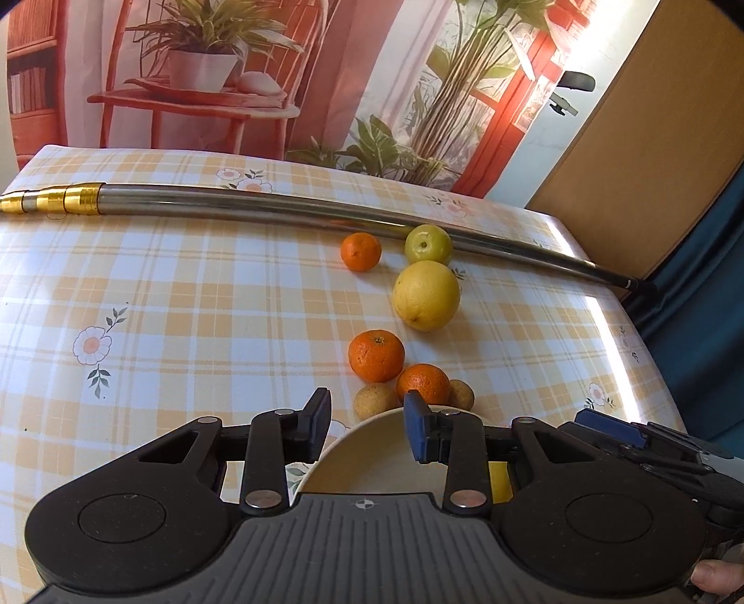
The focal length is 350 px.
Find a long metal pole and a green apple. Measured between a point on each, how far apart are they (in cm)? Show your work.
Long metal pole: at (279, 204), depth: about 29.9 cm
Green apple: at (428, 244), depth: about 31.6 cm
Difference across the image: about 14.0 cm
Depth difference = 31.6 - 29.9 = 1.7 cm
Distance = sqrt(difference across the image^2 + depth difference^2) = sqrt(14.0^2 + 1.7^2) = 14.1 cm
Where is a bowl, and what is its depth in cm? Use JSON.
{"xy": [367, 460], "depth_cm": 20.0}
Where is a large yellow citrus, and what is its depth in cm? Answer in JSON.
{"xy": [425, 295], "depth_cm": 26.0}
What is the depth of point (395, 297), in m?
0.276
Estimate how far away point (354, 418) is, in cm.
22.6
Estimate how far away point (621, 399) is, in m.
0.340
